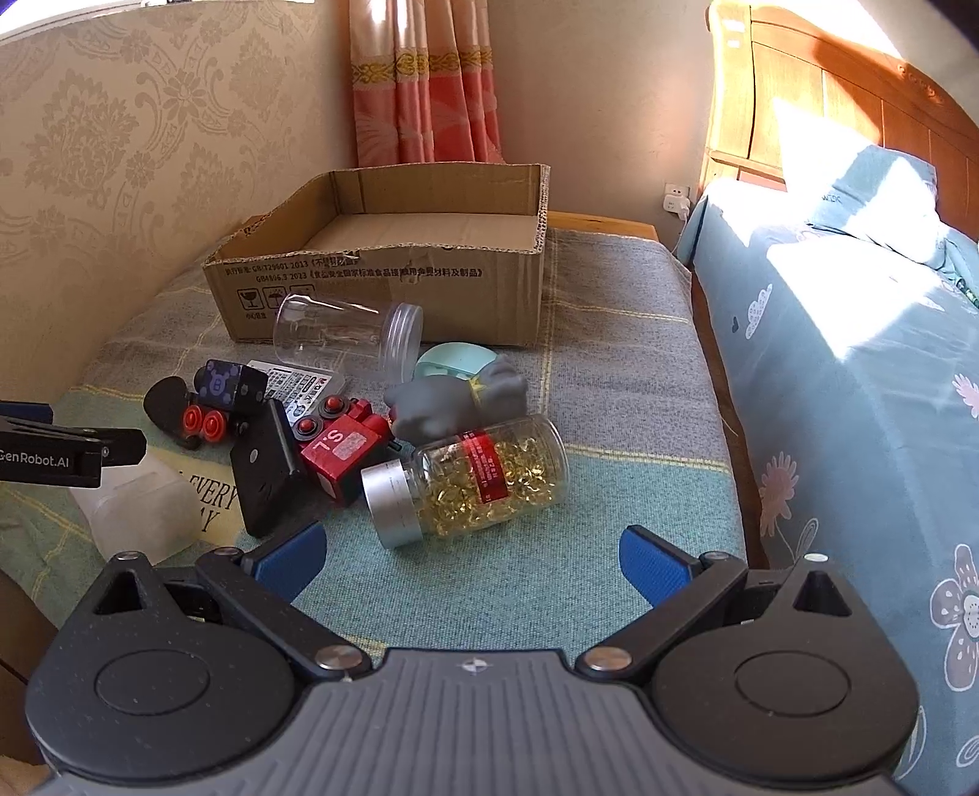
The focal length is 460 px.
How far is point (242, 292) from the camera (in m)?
0.303
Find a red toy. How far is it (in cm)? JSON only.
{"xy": [344, 438], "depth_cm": 23.2}
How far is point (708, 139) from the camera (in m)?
1.019
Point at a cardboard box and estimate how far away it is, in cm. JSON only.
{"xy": [399, 247], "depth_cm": 26.6}
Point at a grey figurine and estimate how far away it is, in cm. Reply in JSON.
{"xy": [429, 407], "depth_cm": 22.7}
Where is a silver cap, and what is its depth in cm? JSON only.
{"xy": [385, 482], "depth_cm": 19.4}
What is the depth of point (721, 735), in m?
0.038
